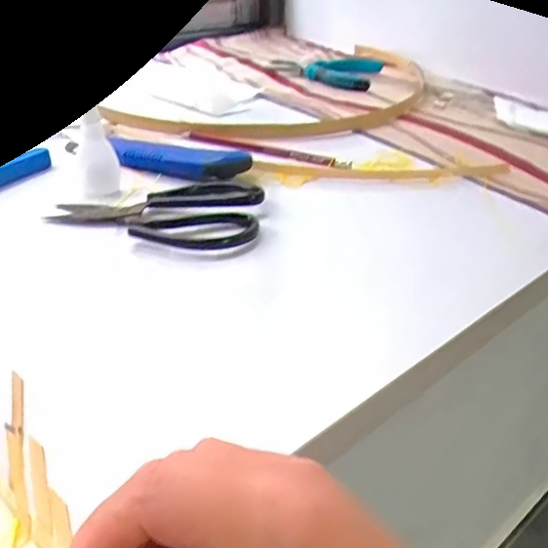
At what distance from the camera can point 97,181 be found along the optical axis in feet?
1.407

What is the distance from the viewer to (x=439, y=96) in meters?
0.642

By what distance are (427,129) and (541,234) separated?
0.171 metres

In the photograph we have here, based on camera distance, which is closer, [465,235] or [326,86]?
[465,235]

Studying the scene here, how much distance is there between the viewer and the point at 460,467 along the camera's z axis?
141.0cm

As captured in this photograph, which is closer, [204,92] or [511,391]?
[204,92]

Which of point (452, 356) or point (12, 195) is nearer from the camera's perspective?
point (12, 195)

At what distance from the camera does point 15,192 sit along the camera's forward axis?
1.415 feet

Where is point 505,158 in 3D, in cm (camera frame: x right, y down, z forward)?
(20.8, -10.4, 50.5)

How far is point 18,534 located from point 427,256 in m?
0.440

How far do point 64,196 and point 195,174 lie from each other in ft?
0.332

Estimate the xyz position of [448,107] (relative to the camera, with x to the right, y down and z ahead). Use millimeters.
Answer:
(190, -182, 615)

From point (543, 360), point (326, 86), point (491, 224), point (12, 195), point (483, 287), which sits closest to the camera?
point (12, 195)

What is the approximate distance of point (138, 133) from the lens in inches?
21.32

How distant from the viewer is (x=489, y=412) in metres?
1.257

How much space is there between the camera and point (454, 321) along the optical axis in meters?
0.599

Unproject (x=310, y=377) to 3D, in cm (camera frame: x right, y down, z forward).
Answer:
(4.3, 12.3, 66.9)

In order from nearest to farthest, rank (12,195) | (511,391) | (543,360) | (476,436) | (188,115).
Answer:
(12,195)
(188,115)
(543,360)
(511,391)
(476,436)

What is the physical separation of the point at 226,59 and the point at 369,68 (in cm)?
19.5

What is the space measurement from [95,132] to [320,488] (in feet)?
1.073

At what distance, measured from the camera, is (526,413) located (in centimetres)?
120.5

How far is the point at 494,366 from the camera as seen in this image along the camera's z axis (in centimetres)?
115.1

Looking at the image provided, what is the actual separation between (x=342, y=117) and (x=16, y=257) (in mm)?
368
